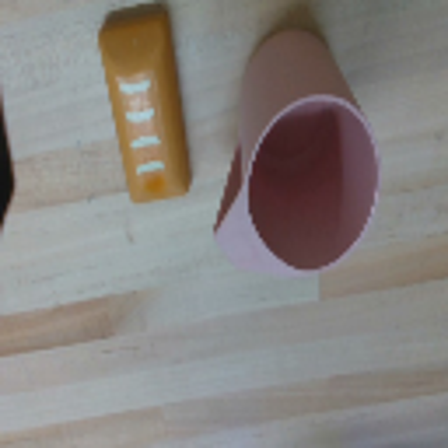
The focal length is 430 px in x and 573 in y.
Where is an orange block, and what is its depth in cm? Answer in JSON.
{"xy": [141, 106], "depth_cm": 30.3}
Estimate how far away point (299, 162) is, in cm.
33.8
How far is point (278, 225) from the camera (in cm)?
27.7
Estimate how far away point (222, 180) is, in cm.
35.5
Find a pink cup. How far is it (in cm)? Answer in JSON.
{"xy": [306, 176], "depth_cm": 31.9}
